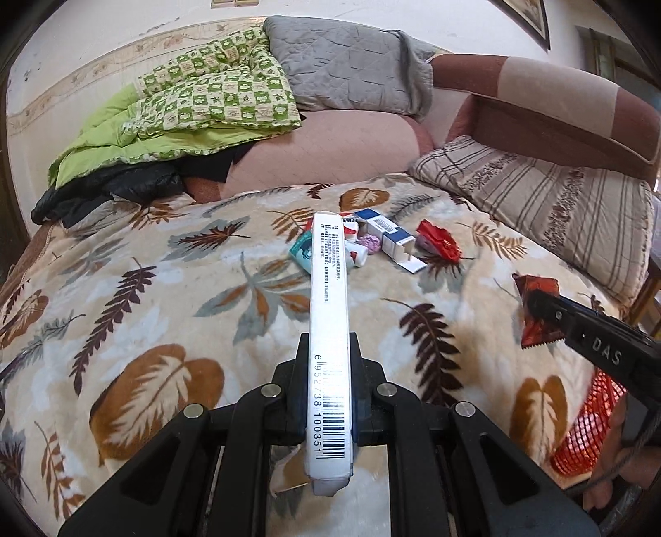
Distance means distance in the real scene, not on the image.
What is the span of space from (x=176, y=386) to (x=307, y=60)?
807 mm

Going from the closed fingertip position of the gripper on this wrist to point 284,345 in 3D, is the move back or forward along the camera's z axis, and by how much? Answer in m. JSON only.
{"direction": "forward", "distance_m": 0.103}

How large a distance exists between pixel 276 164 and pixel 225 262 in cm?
36.8

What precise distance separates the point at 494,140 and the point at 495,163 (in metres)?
0.176

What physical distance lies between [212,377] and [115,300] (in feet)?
0.656

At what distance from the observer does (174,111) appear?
1.363 feet

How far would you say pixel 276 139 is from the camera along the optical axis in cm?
56.8

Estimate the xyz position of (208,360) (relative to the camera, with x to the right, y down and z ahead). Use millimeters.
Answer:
(-111, 79, 208)

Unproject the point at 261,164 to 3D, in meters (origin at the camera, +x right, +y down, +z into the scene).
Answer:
(-0.168, -0.276, 0.575)

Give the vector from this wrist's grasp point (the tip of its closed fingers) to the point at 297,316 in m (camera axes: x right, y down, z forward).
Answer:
(-0.033, 0.009, 0.135)

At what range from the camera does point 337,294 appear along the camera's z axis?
9.2 cm

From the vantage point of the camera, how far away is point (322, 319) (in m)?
0.086

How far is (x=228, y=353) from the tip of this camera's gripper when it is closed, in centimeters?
13.4

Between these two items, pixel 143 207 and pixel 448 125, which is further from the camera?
pixel 448 125

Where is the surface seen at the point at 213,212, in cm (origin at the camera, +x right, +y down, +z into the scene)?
(-24.2, -13.2, 48.2)

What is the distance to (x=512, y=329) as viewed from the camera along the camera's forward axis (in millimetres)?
242

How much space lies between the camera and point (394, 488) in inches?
1.65

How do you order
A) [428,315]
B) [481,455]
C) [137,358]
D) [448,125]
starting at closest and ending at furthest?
[481,455] → [137,358] → [428,315] → [448,125]

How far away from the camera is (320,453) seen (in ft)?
0.204

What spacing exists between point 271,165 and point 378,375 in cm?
60.9

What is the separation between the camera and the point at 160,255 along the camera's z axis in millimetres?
344

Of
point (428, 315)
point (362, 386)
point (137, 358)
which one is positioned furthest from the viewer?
point (428, 315)

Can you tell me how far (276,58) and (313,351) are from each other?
2.626 ft

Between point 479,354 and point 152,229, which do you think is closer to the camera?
point 479,354

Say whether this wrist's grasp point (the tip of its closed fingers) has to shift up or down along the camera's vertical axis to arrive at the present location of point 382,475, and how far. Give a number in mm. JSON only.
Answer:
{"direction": "down", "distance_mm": 108}

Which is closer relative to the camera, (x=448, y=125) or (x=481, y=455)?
(x=481, y=455)

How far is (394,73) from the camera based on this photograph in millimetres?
660
